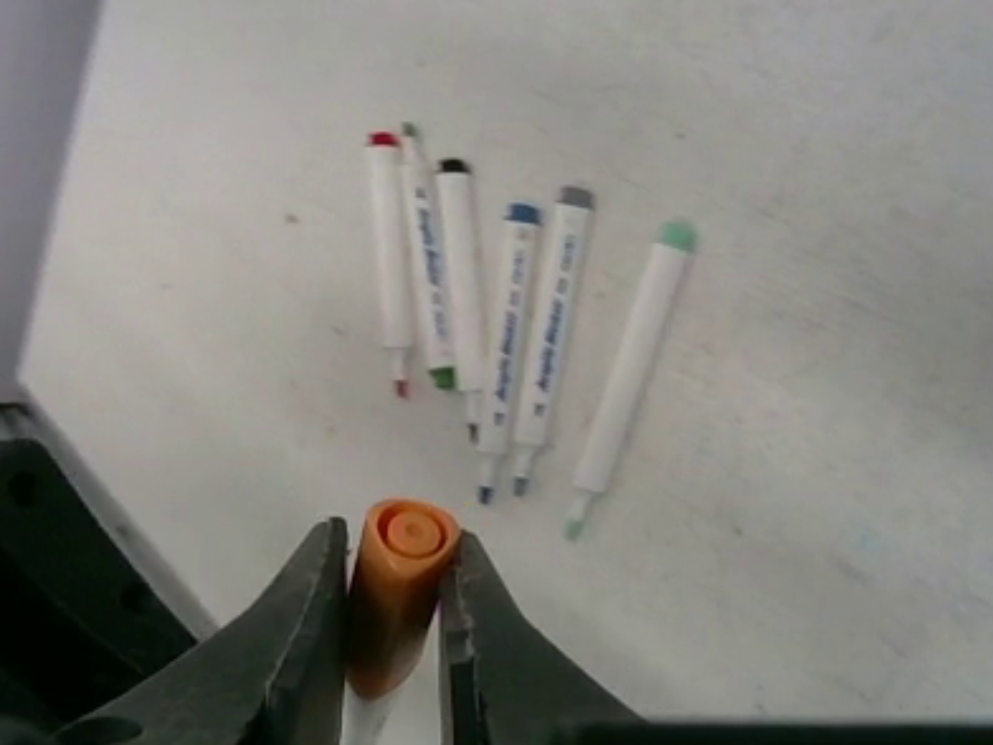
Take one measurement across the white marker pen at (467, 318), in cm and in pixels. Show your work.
Real span ≈ 10.3 cm
Opposite edges: (451, 160), (479, 422)
Span in the image = √((479 − 451)² + (422 − 160)²) = 263 px
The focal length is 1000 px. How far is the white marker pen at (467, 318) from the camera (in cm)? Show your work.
Distance from the camera = focal length × real span ÷ span in the image = 1000 × 10.3 ÷ 263 = 39.2 cm
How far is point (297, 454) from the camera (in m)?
0.470
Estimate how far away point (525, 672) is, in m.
0.091
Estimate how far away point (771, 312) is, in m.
0.304
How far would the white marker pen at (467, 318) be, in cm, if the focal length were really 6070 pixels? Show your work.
Distance from the camera = focal length × real span ÷ span in the image = 6070 × 10.3 ÷ 263 = 237.7 cm
